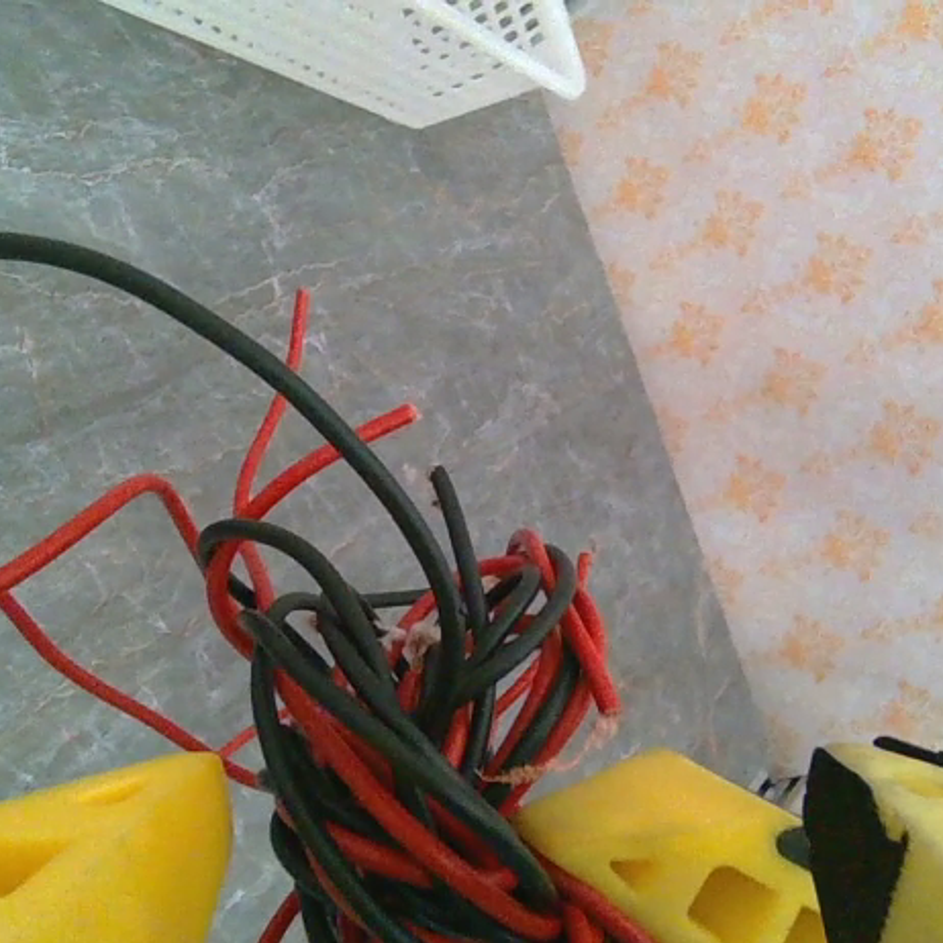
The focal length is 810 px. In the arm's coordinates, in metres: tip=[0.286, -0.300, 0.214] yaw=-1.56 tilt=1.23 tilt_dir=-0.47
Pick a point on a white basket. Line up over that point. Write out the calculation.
White basket: pixel (421, 62)
Spot straight below the gripper: (412, 804)
Error right in the image ≈ 0.079 m
Error up in the image ≈ 0.374 m
Image right, in the arm's axes = (cos(yaw), sin(yaw)) = (cos(-1.56), sin(-1.56)) = (0.011, -1.000)
Image up, in the arm's axes = (-sin(yaw), cos(yaw)) = (1.000, 0.011)
Move = error right · image right + error up · image up = 0.079 · (0.011, -1.000) + 0.374 · (1.000, 0.011) = (0.375, -0.075) m
Goal = tip + move = (0.286, -0.300) + (0.375, -0.075) = (0.661, -0.375) m
Length of the move = √(0.375² + (-0.075)²) = 0.382 m
Lined up before moving (within 0.02 m)? 0.382 ≥ 0.02, so no
